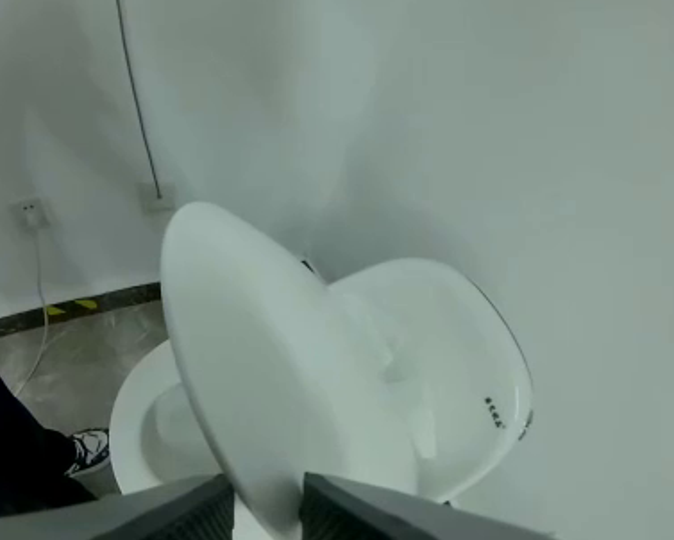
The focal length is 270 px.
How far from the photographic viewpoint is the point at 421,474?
33.7 centimetres

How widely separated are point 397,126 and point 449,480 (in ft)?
2.808

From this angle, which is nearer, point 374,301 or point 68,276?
point 374,301

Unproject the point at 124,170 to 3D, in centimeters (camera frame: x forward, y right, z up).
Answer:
(54.7, -49.4, 27.9)

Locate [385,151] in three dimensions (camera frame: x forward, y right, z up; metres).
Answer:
(0.852, 0.152, 0.361)

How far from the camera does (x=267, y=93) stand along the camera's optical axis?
66.1 cm

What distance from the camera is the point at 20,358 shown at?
0.451 metres

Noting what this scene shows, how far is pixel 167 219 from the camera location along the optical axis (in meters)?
0.708

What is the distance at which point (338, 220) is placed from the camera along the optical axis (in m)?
1.037

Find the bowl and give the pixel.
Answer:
(136, 421)

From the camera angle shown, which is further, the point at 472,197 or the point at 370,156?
the point at 370,156

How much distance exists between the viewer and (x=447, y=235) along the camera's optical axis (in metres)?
0.726

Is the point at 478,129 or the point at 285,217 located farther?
the point at 285,217

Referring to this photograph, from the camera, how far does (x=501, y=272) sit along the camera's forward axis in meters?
0.622

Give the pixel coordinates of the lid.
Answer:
[263,369]

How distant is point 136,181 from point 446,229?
2.609 feet

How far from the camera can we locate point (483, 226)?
652 millimetres

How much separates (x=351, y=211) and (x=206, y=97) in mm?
573

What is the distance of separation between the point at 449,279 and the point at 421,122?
1.693 ft
